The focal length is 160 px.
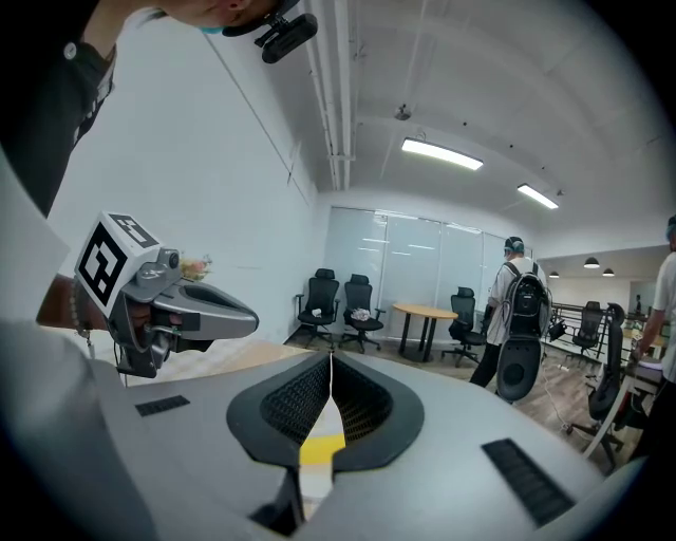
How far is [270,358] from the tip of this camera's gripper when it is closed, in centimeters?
57.1

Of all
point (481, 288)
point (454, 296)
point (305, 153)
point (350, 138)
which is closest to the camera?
point (350, 138)

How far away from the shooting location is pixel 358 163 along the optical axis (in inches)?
108.76

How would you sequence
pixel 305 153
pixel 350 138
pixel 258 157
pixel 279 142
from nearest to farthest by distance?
pixel 258 157 < pixel 279 142 < pixel 350 138 < pixel 305 153

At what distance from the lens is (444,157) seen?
1644 millimetres

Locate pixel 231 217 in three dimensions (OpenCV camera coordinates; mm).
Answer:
(-666, -347, 874)

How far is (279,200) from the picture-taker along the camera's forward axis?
4.806 ft

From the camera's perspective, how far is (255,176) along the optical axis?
1.016 meters

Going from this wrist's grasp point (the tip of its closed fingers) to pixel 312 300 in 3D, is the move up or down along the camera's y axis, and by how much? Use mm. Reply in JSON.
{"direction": "down", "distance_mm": 412}

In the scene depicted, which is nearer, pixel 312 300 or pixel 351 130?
pixel 351 130

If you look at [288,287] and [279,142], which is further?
[288,287]

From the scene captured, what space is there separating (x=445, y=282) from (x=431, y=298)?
413mm

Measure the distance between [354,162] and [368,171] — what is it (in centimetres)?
33.7

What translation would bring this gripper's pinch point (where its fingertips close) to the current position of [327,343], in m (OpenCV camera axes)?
(-0.134, 1.051, 2.212)

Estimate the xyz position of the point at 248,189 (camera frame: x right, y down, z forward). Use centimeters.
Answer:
(-63.2, -58.8, 98.2)

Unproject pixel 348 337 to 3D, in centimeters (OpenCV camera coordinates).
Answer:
(18.5, 112.0, 259.9)

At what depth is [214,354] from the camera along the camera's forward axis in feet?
1.510

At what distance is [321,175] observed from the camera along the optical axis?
280.8 centimetres

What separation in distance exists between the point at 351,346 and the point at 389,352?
0.602 metres

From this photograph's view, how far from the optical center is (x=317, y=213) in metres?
2.833

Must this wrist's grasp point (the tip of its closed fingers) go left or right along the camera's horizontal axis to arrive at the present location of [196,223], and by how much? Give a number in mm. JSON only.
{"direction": "left", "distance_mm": 690}

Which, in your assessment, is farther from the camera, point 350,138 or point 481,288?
point 481,288

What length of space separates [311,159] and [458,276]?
3364 millimetres

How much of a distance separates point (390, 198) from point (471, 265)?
6.986 ft

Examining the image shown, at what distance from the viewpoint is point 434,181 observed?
8.853 ft

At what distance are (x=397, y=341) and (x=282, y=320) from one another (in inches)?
81.94

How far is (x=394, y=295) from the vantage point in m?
2.757
